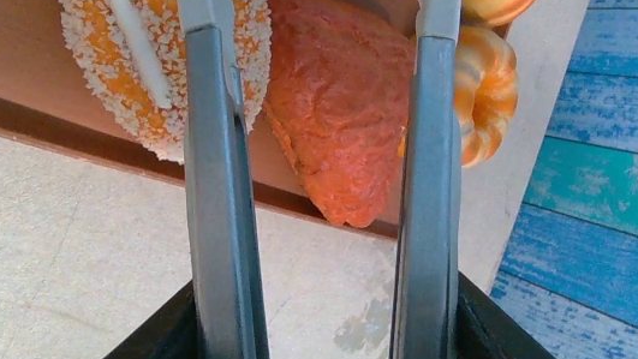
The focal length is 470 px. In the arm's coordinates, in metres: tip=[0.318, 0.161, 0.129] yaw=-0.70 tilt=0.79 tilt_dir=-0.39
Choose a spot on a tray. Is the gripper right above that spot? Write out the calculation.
Tray: at (9, 29)
Spot straight below the gripper: (328, 294)
Error right in the picture ~ -0.028 m
Error up in the picture ~ 0.051 m
Picture right, in the arm's axes = (cos(yaw), sin(yaw)) = (cos(-0.70), sin(-0.70)) = (0.765, -0.644)
Picture up, in the arm's axes = (-sin(yaw), cos(yaw)) = (0.644, 0.765)
Move = error right * picture right + error up * picture up = -0.028 * (0.765, -0.644) + 0.051 * (0.644, 0.765) = (0.011, 0.057) m
Target = tip + move = (0.318, 0.161) + (0.011, 0.057) = (0.329, 0.218) m
Distance to move = sqrt(0.011**2 + 0.057**2) = 0.058 m
Lined up (within 0.02 m)? 0.058 >= 0.02, so no
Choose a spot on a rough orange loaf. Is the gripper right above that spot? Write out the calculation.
Rough orange loaf: at (339, 125)
Spot straight below the gripper: (328, 294)
Error right in the picture ~ 0.079 m
Error up in the picture ~ 0.007 m
Picture right, in the arm's axes = (cos(yaw), sin(yaw)) = (cos(-0.70), sin(-0.70)) = (0.765, -0.644)
Picture up, in the arm's axes = (-sin(yaw), cos(yaw)) = (0.644, 0.765)
Move = error right * picture right + error up * picture up = 0.079 * (0.765, -0.644) + 0.007 * (0.644, 0.765) = (0.065, -0.046) m
Target = tip + move = (0.318, 0.161) + (0.065, -0.046) = (0.383, 0.115) m
Distance to move = sqrt(0.065**2 + (-0.046)**2) = 0.080 m
Lined up (within 0.02 m)? 0.080 >= 0.02, so no
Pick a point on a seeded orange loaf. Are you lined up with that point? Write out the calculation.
Seeded orange loaf: at (135, 6)
Spot straight below the gripper: (328, 294)
Error right in the picture ~ -0.005 m
Error up in the picture ~ 0.057 m
Picture right, in the arm's axes = (cos(yaw), sin(yaw)) = (cos(-0.70), sin(-0.70)) = (0.765, -0.644)
Picture up, in the arm's axes = (-sin(yaw), cos(yaw)) = (0.644, 0.765)
Move = error right * picture right + error up * picture up = -0.005 * (0.765, -0.644) + 0.057 * (0.644, 0.765) = (0.033, 0.047) m
Target = tip + move = (0.318, 0.161) + (0.033, 0.047) = (0.351, 0.208) m
Distance to move = sqrt(0.033**2 + 0.047**2) = 0.057 m
Lined up (within 0.02 m)? 0.057 >= 0.02, so no
